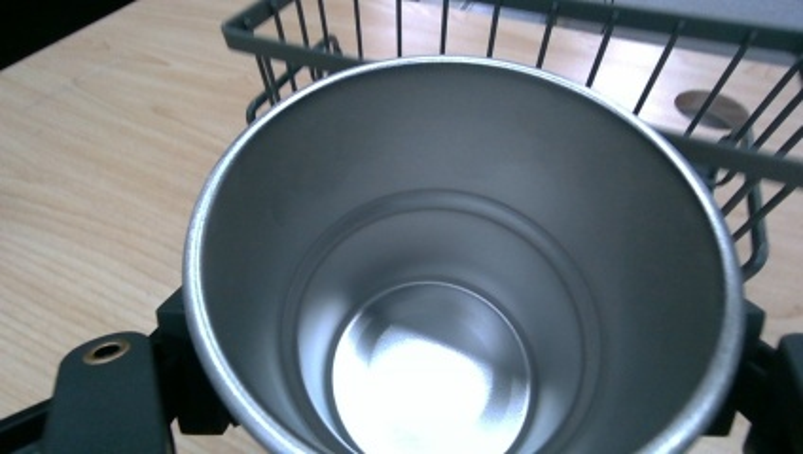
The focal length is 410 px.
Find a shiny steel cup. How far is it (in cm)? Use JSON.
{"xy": [464, 282], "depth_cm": 10.8}
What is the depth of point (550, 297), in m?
0.091
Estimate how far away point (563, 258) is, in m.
0.084
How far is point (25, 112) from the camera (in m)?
0.316
